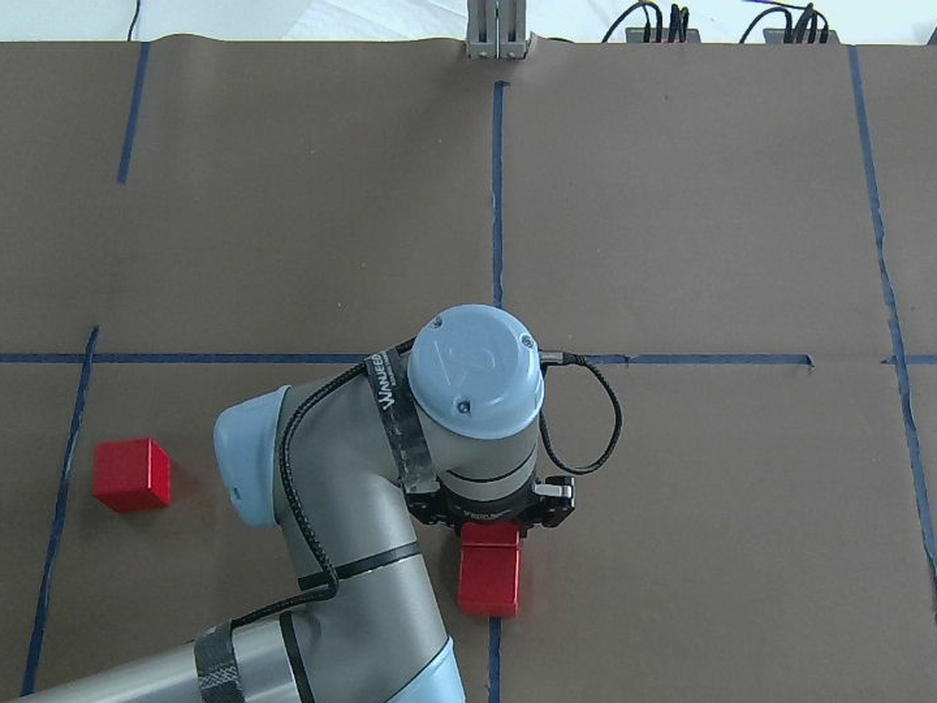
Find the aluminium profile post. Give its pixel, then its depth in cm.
(496, 29), 99.3 cm
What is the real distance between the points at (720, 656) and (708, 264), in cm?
40.2
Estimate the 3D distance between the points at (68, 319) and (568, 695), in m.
0.611
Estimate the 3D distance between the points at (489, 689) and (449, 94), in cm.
65.3
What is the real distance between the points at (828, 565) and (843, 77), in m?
0.571
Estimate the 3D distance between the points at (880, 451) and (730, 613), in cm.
21.9
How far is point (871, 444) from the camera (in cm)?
86.7
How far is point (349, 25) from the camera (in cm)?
119.4
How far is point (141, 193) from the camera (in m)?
0.965
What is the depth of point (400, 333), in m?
0.904
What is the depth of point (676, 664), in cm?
79.4
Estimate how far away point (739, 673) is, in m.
0.791
